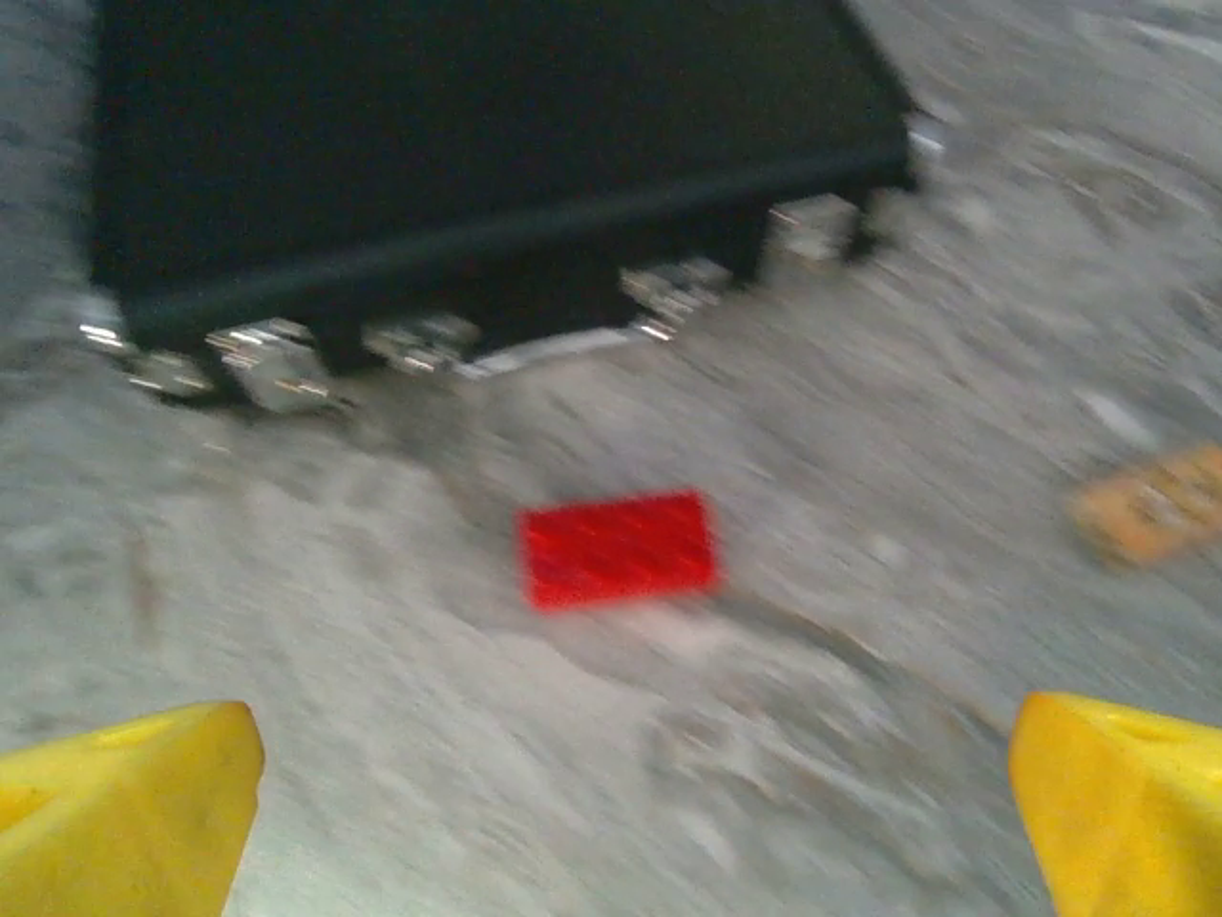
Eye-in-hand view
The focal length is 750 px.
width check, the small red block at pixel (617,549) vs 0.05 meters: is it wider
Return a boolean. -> False
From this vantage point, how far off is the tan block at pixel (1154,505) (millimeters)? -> 263 millimeters
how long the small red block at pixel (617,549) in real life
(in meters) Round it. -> 0.06 meters
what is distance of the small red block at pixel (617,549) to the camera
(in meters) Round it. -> 0.25 meters
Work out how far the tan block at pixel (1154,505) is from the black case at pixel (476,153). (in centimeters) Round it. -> 27 centimeters
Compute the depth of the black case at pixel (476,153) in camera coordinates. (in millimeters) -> 252 millimeters
